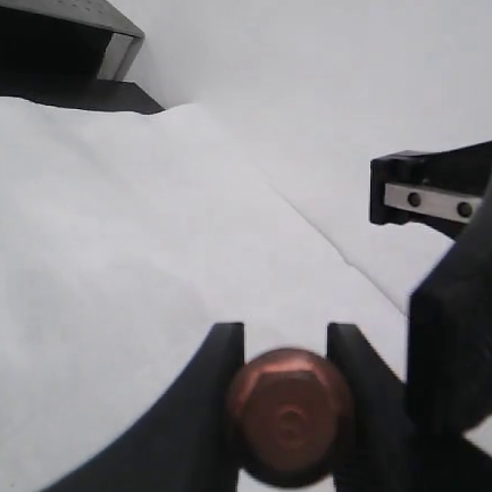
- width across the copper bolt @ [289, 415]: 19 mm.
- sensor-to-copper bolt @ [289, 415] distance: 89 mm.
